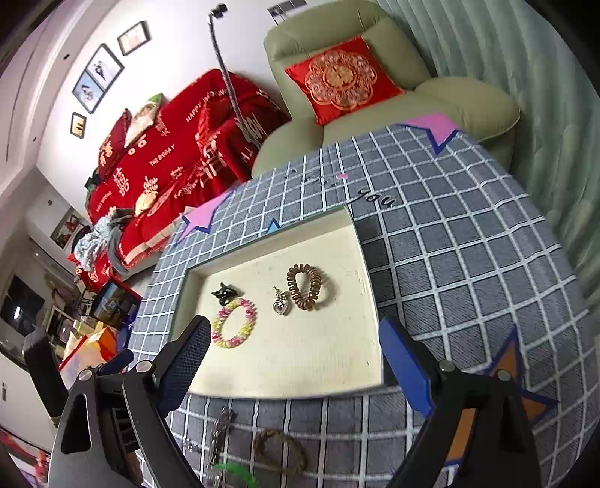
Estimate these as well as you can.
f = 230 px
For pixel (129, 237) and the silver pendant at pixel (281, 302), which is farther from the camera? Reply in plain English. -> Pixel (129, 237), by depth.
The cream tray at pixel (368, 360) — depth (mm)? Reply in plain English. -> It's 192 millimeters away.
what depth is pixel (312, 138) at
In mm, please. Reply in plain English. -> Somewhere near 752 millimeters.
